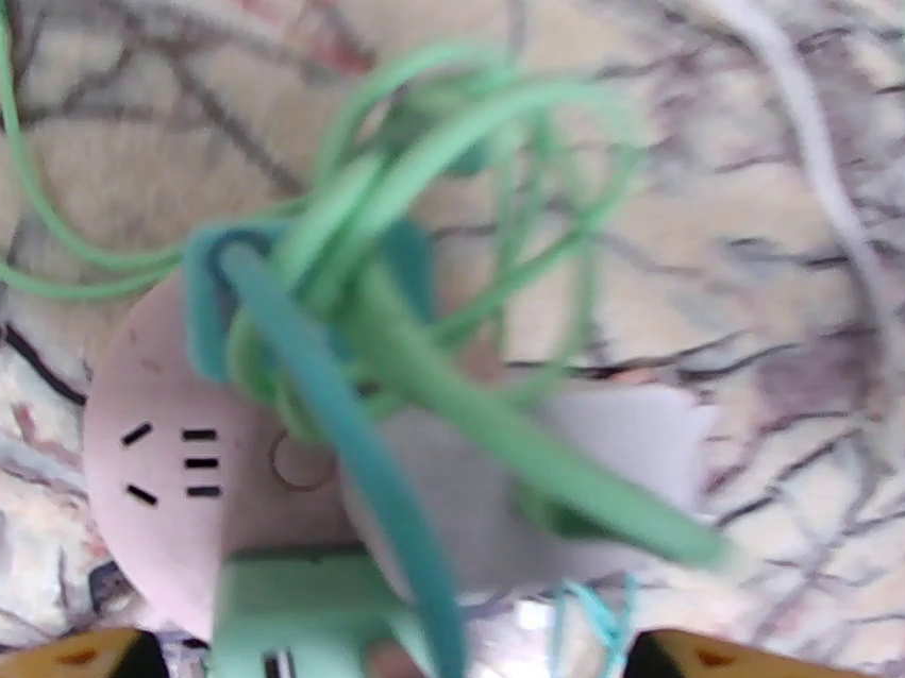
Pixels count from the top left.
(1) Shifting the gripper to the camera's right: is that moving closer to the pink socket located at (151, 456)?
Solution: no
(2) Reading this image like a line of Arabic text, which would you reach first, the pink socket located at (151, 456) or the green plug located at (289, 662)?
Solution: the green plug
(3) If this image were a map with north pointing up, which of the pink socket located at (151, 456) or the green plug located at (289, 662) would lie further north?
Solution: the pink socket
